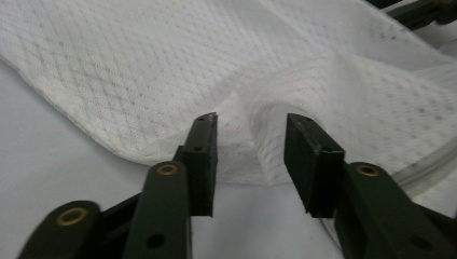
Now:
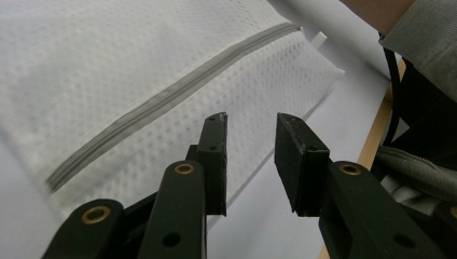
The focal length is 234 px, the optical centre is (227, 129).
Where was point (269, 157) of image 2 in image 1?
hidden
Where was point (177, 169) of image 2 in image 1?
on the gripper
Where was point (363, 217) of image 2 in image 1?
on the gripper
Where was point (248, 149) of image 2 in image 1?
hidden
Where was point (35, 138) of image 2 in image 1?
hidden
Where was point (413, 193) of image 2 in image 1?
out of view
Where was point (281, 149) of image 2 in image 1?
on the gripper
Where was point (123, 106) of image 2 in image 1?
hidden
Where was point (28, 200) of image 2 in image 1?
out of view
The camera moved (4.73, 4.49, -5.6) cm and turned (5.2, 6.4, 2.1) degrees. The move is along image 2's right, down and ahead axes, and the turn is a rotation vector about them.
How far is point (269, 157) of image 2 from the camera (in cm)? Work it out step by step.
Same point in image 1: hidden, so can't triangulate
Depth by eye ≈ 20.6 cm
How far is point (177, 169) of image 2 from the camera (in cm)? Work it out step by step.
Same point in image 1: it moves with the camera, so can't triangulate
Depth by eye ≈ 7.4 cm
